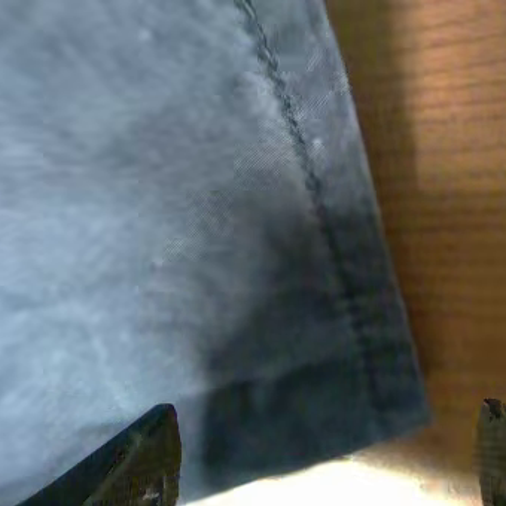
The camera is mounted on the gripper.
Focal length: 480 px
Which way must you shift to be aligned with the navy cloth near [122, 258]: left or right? left
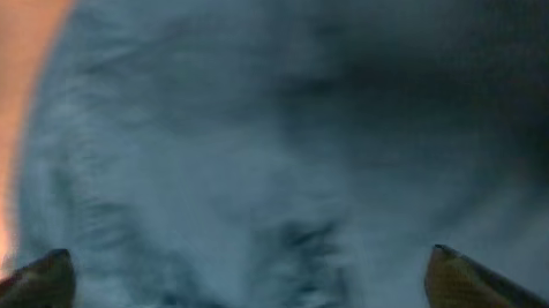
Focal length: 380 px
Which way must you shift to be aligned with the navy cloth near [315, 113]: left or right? right
